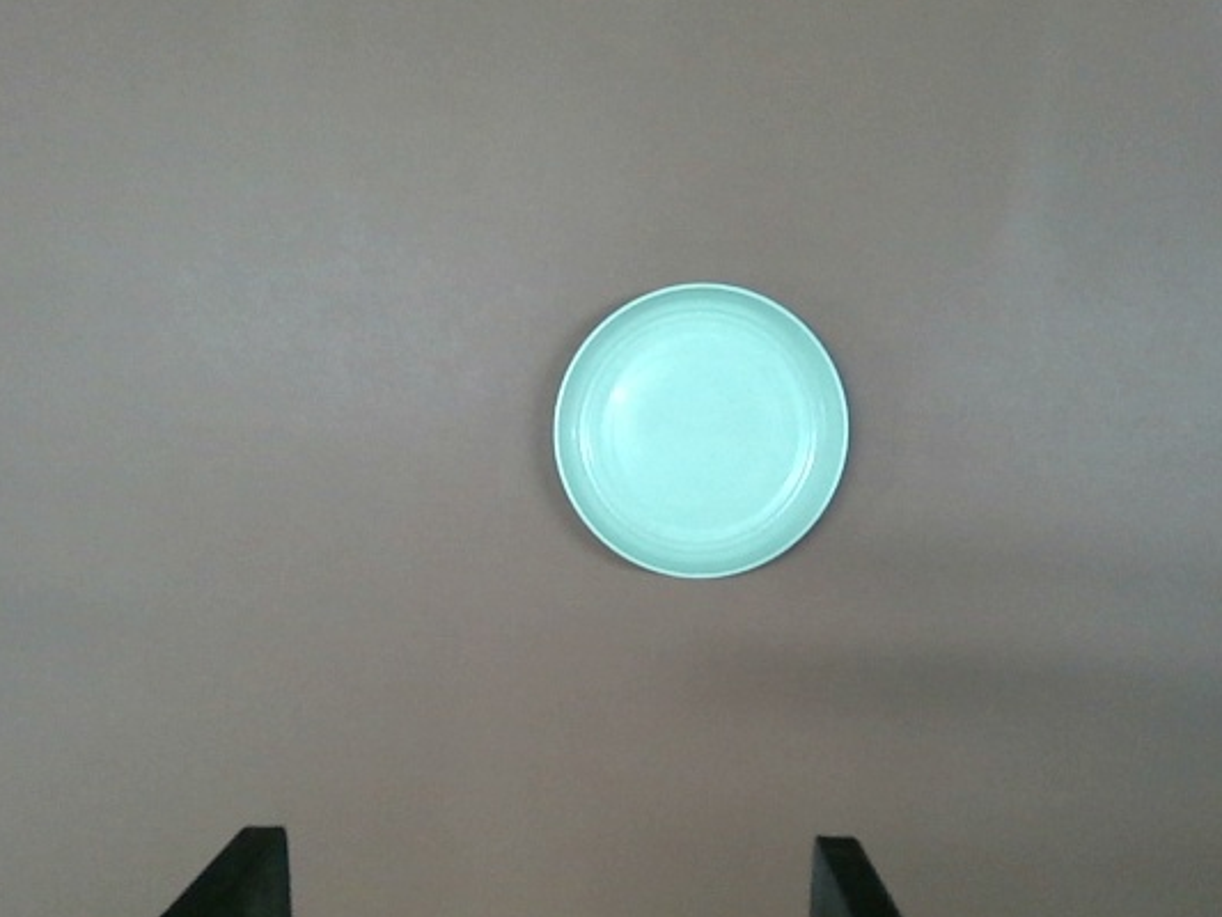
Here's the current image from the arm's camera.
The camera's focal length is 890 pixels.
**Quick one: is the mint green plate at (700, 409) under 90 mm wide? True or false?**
false

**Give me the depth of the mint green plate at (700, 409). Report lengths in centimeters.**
approx. 62.4 cm

